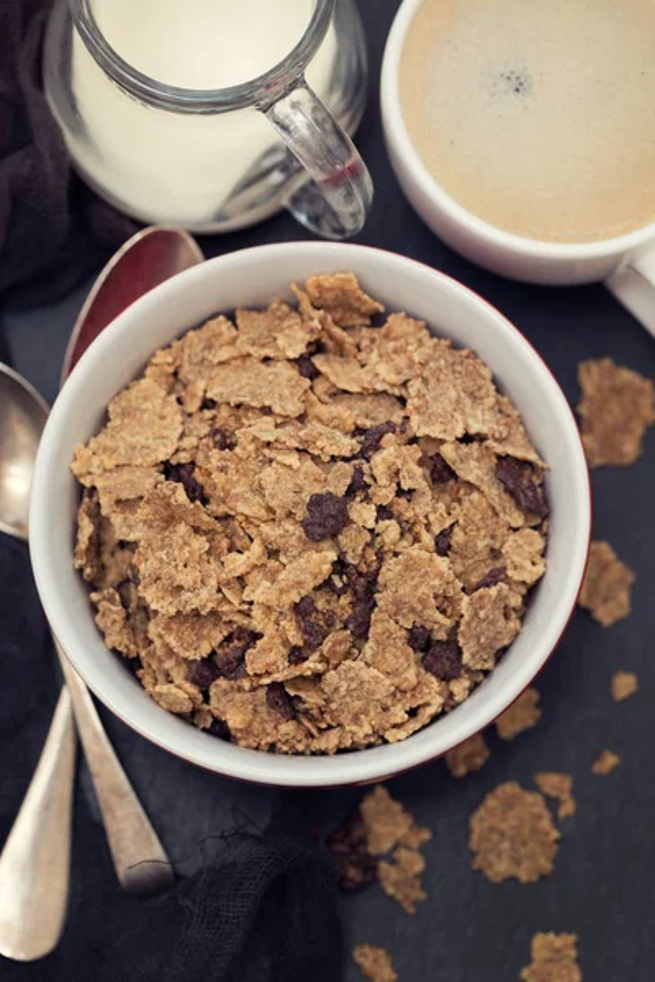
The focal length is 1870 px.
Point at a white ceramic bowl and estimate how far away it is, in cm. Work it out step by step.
Location: (256, 292)
Edges: (30, 518), (585, 468)
Size in the image = √((585 − 30)² + (518 − 468)²) = 557 px
Physical size ≈ 13.9 cm
Depth = focal length × physical size ÷ size in the image = 1870 × 13.9 ÷ 557 = 46.7 cm
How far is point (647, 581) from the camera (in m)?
0.540
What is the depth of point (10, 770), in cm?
51.9
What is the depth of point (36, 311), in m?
0.547
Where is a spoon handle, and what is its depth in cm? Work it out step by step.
Location: (117, 799)
Edges: (54, 642), (153, 894)
Size in the image = √((153 − 54)² + (894 − 642)²) = 271 px
Physical size ≈ 7.5 cm
Depth = focal length × physical size ÷ size in the image = 1870 × 7.5 ÷ 271 = 51.8 cm
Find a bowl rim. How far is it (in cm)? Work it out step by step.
Location: (251, 758)
Edges: (221, 257), (344, 783)
Size in the image = √((344 − 221)² + (783 − 257)²) = 540 px
Physical size ≈ 13.0 cm
Depth = focal length × physical size ÷ size in the image = 1870 × 13.0 ÷ 540 = 45.0 cm
